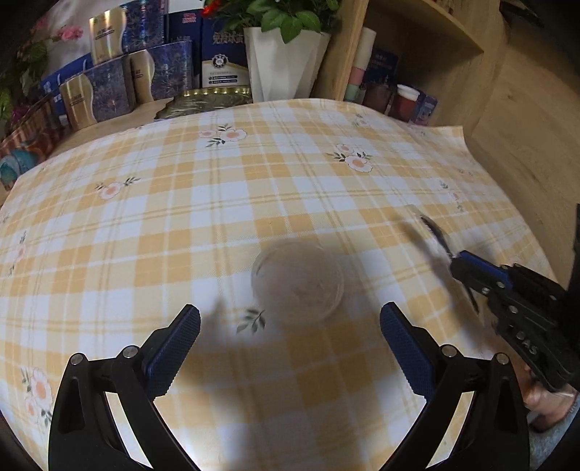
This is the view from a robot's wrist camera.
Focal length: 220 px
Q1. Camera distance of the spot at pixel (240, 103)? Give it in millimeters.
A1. 428 mm.

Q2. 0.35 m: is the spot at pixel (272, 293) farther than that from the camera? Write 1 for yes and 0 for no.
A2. 0

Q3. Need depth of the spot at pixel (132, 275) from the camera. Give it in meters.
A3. 0.142 m.

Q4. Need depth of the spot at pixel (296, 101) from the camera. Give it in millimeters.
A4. 375 mm.

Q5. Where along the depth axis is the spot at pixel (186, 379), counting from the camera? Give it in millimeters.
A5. 109 mm.

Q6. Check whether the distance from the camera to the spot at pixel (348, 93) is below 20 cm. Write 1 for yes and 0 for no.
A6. 0

